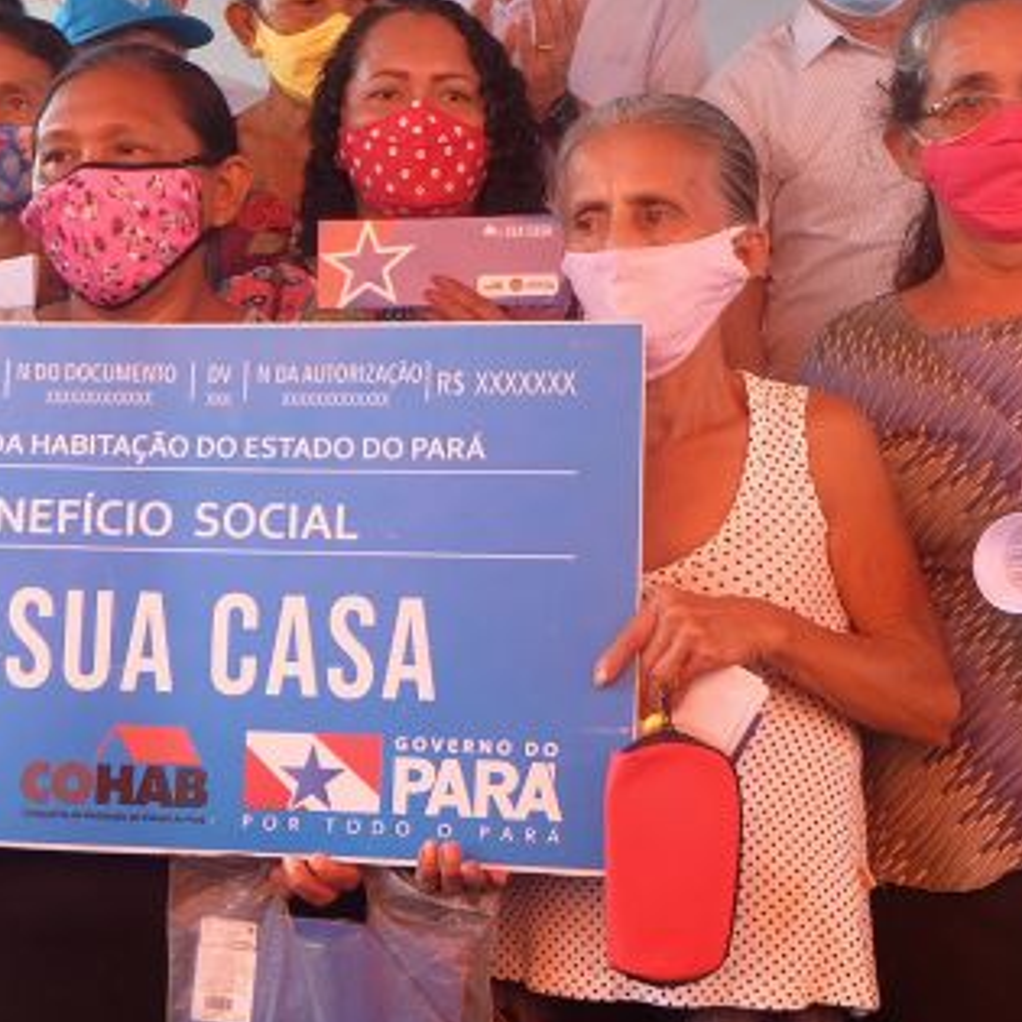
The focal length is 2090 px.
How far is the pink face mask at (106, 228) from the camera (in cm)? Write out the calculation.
Opposite edges: (27, 225), (209, 226)
True span ≈ 16.2 cm
Apparent span = √((209 - 27)² + (226 - 225)²) = 182 px
Depth = focal length × true span / apparent span = 2090 × 16.2 / 182 = 186.0 cm
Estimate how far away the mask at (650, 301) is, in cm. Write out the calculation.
Opposite edges: (578, 306), (750, 279)
True span ≈ 14.9 cm
Apparent span = √((750 - 578)² + (306 - 279)²) = 174 px
Depth = focal length × true span / apparent span = 2090 × 14.9 / 174 = 179.0 cm
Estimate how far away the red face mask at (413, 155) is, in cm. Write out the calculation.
Opposite edges: (339, 157), (488, 157)
True span ≈ 15.1 cm
Apparent span = 488 - 339 = 149 px
Depth = focal length × true span / apparent span = 2090 × 15.1 / 149 = 211.8 cm
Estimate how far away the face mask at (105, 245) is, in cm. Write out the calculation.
Opposite edges: (27, 224), (208, 224)
True span ≈ 16.2 cm
Apparent span = 208 - 27 = 181 px
Depth = focal length × true span / apparent span = 2090 × 16.2 / 181 = 187.1 cm
